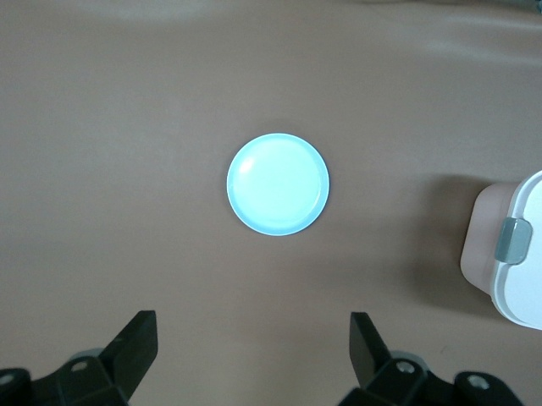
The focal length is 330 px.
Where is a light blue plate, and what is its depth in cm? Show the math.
Location: (277, 185)
Edge pixels: (227, 184), (329, 184)
Apparent span = 329 - 227 = 102 px
Actual span ≈ 18.5 cm
Depth = focal length × actual span / apparent span = 330 × 18.5 / 102 = 59.9 cm
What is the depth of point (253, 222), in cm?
60.9
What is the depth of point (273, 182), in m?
0.607
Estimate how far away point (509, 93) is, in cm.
59.9
